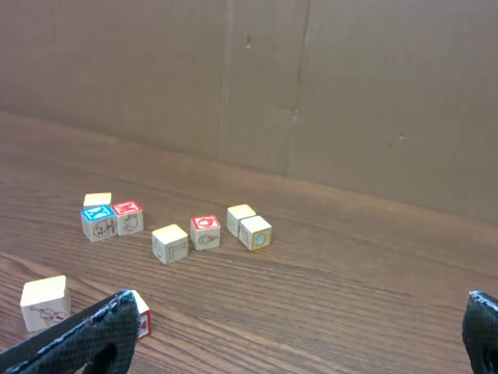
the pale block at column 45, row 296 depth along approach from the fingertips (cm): 14.4
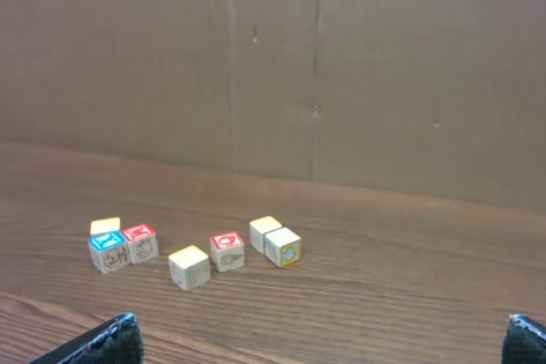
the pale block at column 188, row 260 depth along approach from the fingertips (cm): 24.8
